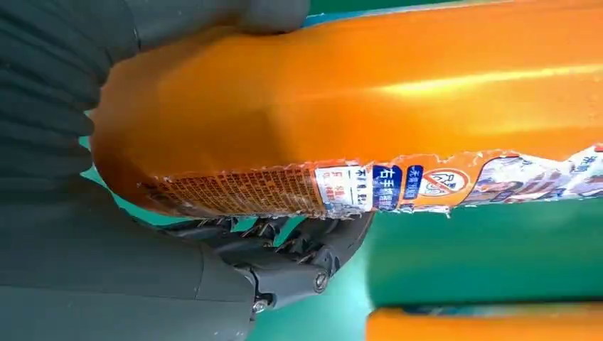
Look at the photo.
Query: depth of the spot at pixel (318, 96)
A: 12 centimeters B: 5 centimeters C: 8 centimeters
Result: C
